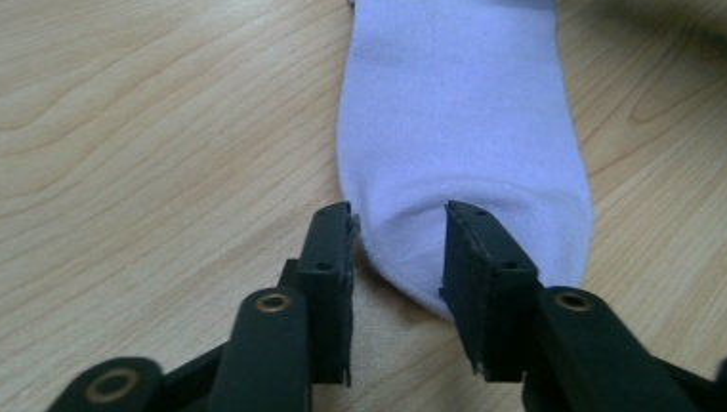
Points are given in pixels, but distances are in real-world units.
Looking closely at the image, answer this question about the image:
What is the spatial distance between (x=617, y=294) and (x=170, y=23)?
0.569ft

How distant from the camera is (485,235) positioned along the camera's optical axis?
0.265 ft

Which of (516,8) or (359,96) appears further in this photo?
(516,8)

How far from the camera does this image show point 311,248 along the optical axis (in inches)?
3.06

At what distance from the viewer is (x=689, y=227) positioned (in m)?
0.134

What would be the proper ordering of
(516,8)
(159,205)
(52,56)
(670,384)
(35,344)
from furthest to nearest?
(516,8) > (52,56) > (159,205) > (35,344) > (670,384)

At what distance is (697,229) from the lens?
13.4 centimetres

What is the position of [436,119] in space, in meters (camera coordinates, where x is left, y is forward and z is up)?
(-0.022, 0.127, 0.026)

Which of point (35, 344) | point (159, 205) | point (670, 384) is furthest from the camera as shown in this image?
point (159, 205)

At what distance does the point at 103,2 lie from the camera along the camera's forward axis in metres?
0.152

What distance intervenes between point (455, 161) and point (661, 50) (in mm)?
127

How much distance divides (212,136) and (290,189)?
0.031 meters

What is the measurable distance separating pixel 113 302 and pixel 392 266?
0.070 meters

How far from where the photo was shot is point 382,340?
0.344ft

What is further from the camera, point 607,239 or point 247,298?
point 607,239

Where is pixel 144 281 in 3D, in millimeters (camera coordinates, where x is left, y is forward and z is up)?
(57, 105, -19)

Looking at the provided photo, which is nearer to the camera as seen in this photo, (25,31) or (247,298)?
(247,298)

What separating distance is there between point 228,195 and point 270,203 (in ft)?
0.041

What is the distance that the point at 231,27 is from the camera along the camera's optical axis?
153 millimetres

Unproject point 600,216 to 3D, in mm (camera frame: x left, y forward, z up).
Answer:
(-75, 132, -3)

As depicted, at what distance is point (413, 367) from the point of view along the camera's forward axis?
0.337 feet

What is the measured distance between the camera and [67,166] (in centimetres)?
11.8

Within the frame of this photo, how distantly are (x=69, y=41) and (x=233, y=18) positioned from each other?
2.21 inches
